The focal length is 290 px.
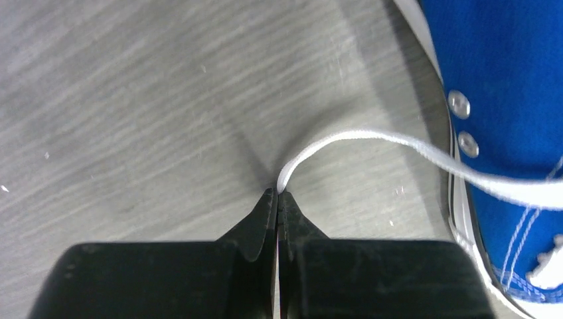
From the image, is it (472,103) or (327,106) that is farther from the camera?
(327,106)

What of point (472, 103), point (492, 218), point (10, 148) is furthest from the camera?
point (10, 148)

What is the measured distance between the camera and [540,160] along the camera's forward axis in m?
0.079

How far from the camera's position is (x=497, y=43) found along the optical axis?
68 mm

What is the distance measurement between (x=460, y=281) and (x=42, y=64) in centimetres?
15.6

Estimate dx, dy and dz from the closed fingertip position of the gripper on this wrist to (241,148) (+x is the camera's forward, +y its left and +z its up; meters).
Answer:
(-0.011, 0.016, 0.024)

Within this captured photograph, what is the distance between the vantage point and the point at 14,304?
0.201 meters

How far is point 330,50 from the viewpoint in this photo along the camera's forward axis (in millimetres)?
115

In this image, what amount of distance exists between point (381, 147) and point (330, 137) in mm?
26

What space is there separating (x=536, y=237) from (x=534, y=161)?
0.135 ft

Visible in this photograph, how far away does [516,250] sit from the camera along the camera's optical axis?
11.3 cm

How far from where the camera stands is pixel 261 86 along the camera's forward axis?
0.403 ft

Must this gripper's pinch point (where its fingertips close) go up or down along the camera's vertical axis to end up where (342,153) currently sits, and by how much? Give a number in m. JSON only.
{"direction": "up", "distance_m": 0.022}

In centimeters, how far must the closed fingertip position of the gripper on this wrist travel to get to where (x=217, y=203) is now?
3.2

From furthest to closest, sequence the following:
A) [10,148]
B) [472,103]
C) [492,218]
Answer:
[10,148], [492,218], [472,103]

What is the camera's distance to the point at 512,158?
8.4cm

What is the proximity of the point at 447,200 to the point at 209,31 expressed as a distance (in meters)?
0.144

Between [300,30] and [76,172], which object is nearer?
[300,30]

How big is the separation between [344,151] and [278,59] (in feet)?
0.175

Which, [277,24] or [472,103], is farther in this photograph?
[277,24]

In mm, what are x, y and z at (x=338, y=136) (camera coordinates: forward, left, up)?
(134, -27, 11)

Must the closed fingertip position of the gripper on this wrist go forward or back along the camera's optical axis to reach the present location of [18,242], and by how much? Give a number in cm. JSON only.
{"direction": "forward", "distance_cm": 2.1}

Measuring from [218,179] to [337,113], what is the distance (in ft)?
0.223

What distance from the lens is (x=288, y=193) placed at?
13.6 centimetres

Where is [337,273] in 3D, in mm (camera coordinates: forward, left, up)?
(32, -6, -13)

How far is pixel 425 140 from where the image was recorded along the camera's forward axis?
0.136m

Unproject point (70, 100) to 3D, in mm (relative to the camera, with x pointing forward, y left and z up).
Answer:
(125, 93, 26)
